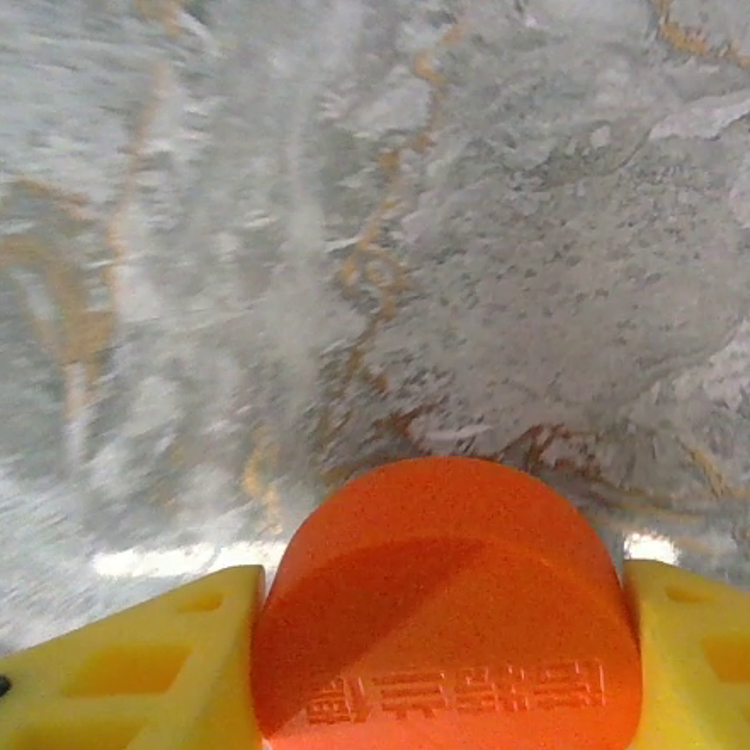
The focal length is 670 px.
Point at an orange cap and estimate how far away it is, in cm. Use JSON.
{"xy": [444, 614], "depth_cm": 8.1}
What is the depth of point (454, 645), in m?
0.083
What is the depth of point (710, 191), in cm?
9.4
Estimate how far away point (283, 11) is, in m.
0.091
